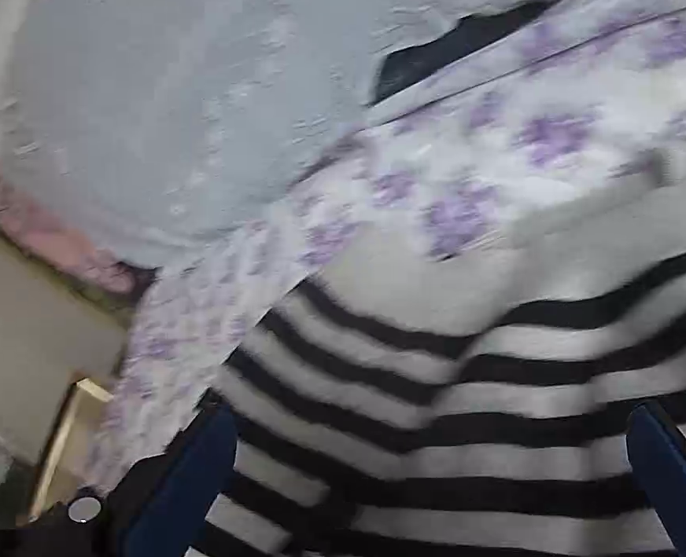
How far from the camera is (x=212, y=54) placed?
2.003 ft

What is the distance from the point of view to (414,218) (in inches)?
14.97

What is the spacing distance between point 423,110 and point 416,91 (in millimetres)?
22

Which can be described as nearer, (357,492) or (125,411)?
(357,492)

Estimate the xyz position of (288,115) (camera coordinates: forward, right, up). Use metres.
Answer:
(0.666, -0.084, 0.231)

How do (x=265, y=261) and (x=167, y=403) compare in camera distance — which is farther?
(x=167, y=403)

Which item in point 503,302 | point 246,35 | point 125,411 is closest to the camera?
point 503,302

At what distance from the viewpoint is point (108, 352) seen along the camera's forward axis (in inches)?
66.57

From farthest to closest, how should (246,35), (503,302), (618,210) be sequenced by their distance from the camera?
1. (246,35)
2. (503,302)
3. (618,210)

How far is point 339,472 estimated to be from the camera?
0.231 m

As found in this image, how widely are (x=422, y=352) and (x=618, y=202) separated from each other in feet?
0.443

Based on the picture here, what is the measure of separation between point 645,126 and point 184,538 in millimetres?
276

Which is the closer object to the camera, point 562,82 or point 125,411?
point 562,82

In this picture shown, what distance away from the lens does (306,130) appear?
0.679 meters

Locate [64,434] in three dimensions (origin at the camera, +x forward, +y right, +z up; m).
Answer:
(1.449, -1.012, -0.539)

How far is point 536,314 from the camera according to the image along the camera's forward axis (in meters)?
0.212

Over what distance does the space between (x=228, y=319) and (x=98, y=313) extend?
1.347 m

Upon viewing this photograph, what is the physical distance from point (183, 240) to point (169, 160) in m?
0.216

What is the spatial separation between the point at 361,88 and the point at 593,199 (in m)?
0.434

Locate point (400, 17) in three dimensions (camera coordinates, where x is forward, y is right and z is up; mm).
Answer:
(503, 56, 304)

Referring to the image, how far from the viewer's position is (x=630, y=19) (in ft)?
0.764

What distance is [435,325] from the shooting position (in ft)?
0.900

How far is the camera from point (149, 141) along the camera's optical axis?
769mm
